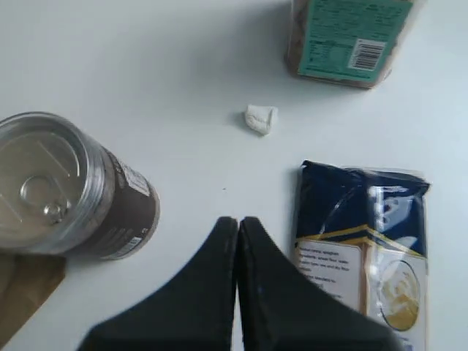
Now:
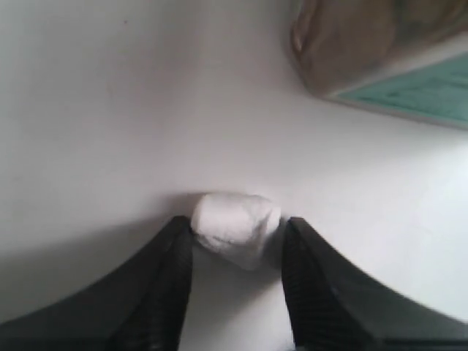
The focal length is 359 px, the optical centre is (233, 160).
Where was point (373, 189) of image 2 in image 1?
[320, 113]
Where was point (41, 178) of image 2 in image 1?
[190, 109]
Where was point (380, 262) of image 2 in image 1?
[325, 141]
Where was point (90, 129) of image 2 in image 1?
[210, 92]
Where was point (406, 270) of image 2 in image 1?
[336, 143]
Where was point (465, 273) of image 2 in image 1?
[362, 145]
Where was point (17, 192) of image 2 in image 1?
[181, 114]
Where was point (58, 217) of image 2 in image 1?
[195, 123]
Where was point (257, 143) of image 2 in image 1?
[273, 97]
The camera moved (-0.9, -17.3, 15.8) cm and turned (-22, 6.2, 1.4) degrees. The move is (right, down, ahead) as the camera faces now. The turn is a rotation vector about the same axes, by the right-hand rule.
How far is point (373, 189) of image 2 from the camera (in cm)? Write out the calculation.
Match in image 1: (320, 113)
Lens distortion: small
With the camera's turn undone = (320, 113) rotated by (22, -6.2, -1.4) degrees = (285, -42)
Disparity in y = -42 − 189 = -231 px
Pixels from centre = -42 − 160 = -202 px
Depth = (focal length × move down − pixels from centre × move ahead) / disparity = (359 × (-17.3) − (-202) × 15.8) / (-231) = (-6210.7 − (-3191.6)) / (-231) = -3019.1 / (-231) = 13.1 cm
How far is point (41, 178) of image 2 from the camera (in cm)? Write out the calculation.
Match in image 1: (190, 109)
Lens distortion: small
With the camera's turn undone = (190, 109) rotated by (22, -6.2, -1.4) degrees = (137, -49)
Disparity in y = -49 − 178 = -227 px
Pixels from centre = -49 − 160 = -209 px
Depth = (focal length × move down − pixels from centre × move ahead) / disparity = (359 × (-17.3) − (-209) × 15.8) / (-227) = (-6210.7 − (-3302.2)) / (-227) = -2908.5 / (-227) = 12.8 cm
